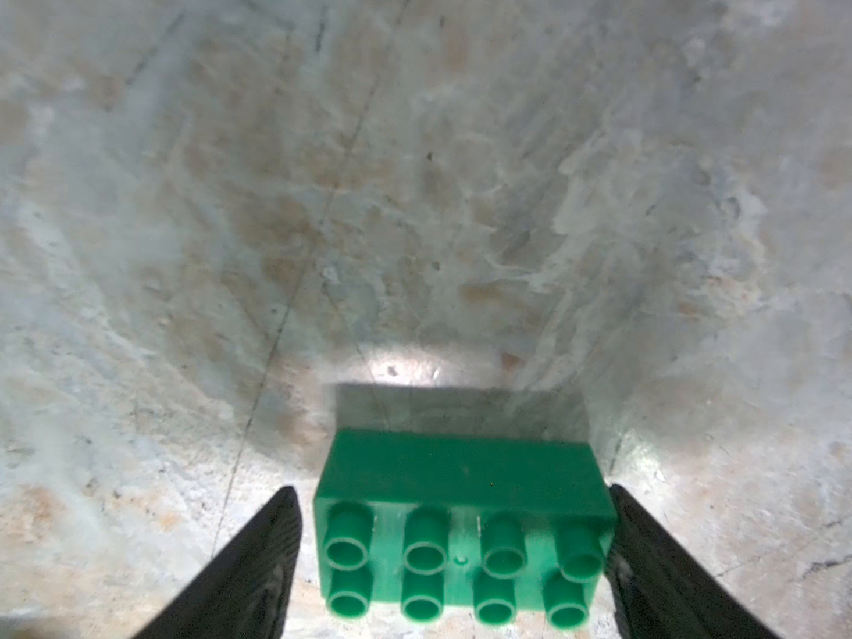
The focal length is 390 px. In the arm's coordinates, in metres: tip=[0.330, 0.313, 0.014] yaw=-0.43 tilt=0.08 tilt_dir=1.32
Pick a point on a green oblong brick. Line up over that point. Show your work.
Green oblong brick: at (460, 545)
Where the gripper would land: (445, 509)
Offset right in the image ≈ 0.003 m
Offset up in the image ≈ 0.003 m
Image right, in the arm's axes = (cos(yaw), sin(yaw)) = (cos(-0.43), sin(-0.43)) = (0.909, -0.417)
Image up, in the arm's axes = (-sin(yaw), cos(yaw)) = (0.417, 0.909)
Move = offset right × image right + offset up × image up = 0.003 × (0.909, -0.417) + 0.003 × (0.417, 0.909) = (0.004, 0.001) m
New position = tip + move = (0.330, 0.313) + (0.004, 0.001) = (0.334, 0.314) m
Length of the move = √(0.004² + 0.001²) = 0.004 m
Lined up to begin with (within 0.02 m)? 0.004 < 0.02, so yes
